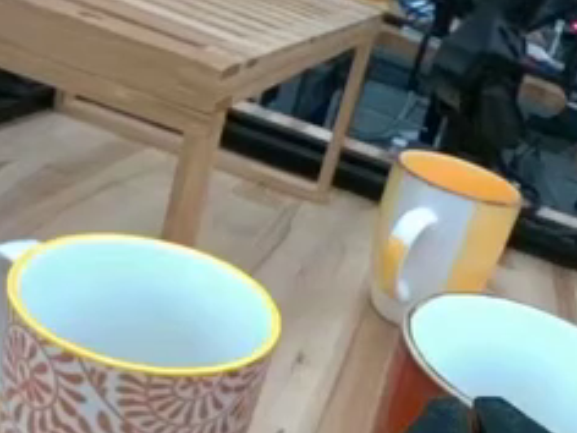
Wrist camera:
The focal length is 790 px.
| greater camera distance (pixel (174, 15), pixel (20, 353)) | pixel (174, 15) |
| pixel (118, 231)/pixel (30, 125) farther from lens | pixel (30, 125) |
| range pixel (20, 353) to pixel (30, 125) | 50.8cm |
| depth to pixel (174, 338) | 29.0cm |
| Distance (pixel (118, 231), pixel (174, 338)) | 28.6cm |
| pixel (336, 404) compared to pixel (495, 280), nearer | pixel (336, 404) |
